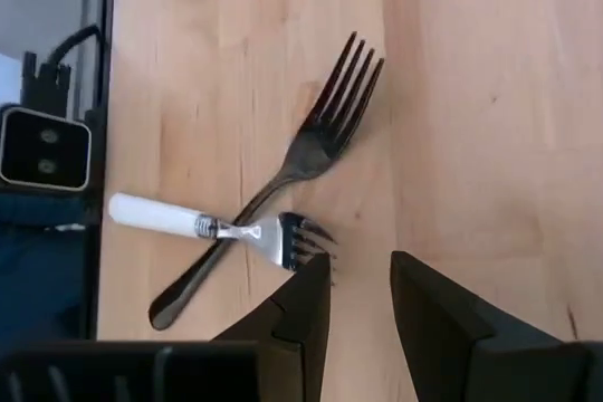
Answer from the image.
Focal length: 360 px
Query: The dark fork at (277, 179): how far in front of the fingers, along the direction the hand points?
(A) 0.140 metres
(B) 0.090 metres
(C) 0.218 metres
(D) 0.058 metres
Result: D
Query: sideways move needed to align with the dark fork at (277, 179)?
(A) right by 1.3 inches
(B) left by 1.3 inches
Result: B
